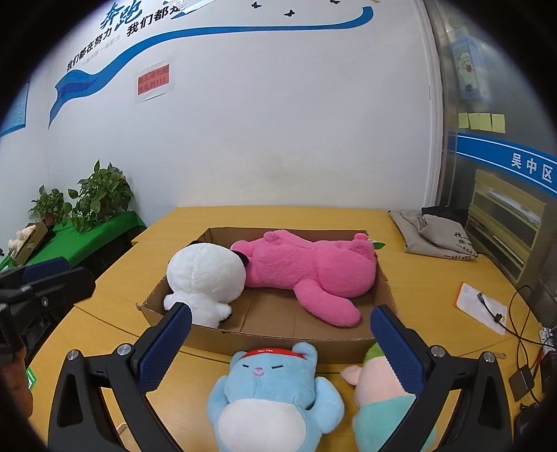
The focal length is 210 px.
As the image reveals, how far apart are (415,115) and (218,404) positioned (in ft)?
3.814

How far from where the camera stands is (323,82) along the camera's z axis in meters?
0.710

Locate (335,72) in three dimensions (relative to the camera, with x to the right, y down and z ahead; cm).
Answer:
(23.4, -71.6, 67.9)

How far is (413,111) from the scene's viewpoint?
69.6cm

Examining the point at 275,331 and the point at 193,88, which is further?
the point at 193,88

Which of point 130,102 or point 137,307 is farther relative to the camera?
point 130,102

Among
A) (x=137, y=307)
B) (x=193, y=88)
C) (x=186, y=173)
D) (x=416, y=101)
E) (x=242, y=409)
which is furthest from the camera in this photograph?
(x=186, y=173)

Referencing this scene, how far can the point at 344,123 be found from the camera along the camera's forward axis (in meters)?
0.787

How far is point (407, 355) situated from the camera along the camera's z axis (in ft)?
0.214

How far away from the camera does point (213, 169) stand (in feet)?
3.146

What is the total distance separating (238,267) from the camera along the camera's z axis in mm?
413

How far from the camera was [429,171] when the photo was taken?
814 millimetres

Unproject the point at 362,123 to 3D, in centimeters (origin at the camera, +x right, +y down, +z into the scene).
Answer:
(35.4, -50.4, 77.4)

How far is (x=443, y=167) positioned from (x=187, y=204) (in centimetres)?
132.7

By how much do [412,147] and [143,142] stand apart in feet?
4.504

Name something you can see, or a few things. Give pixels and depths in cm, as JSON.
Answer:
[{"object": "green-and-pink plush", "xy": [380, 403], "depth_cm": 17.0}]

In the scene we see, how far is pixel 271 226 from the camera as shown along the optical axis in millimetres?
806

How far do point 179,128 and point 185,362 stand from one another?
39.73 inches
